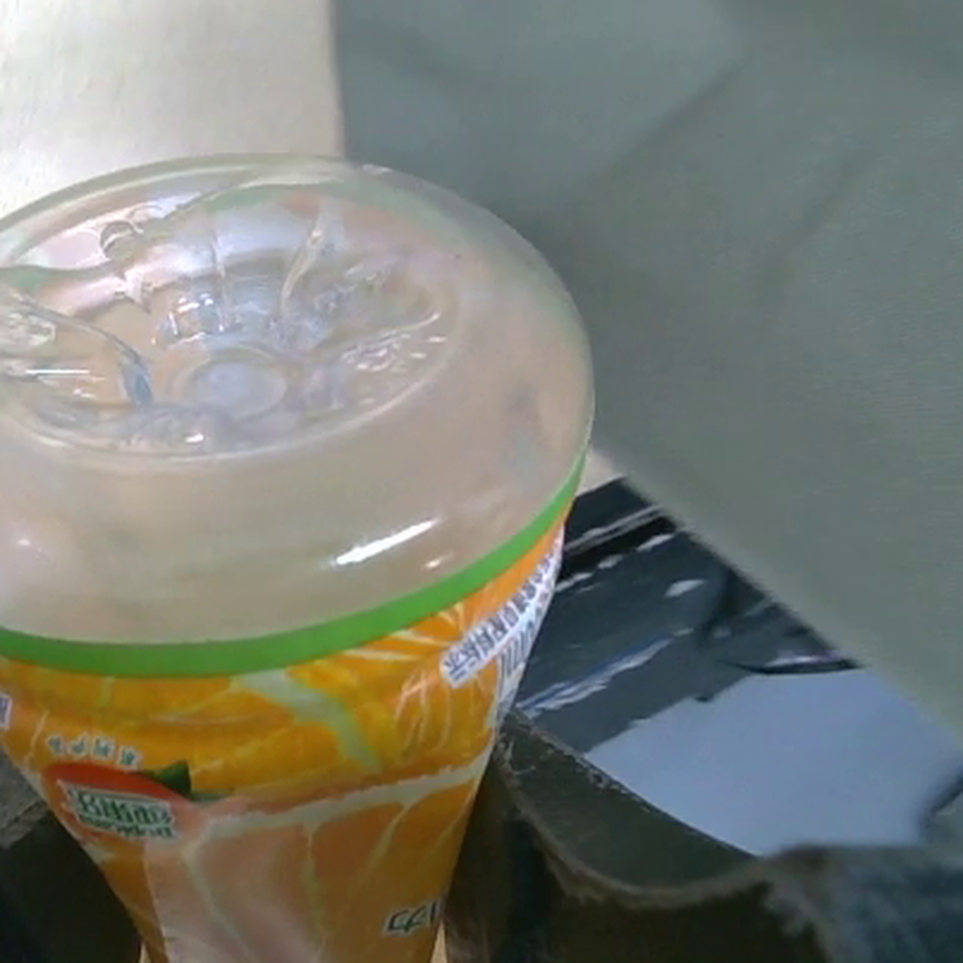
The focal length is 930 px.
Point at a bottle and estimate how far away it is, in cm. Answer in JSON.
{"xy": [218, 443], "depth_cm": 6.9}
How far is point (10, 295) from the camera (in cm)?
8.3
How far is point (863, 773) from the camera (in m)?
0.65
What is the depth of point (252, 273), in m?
0.09
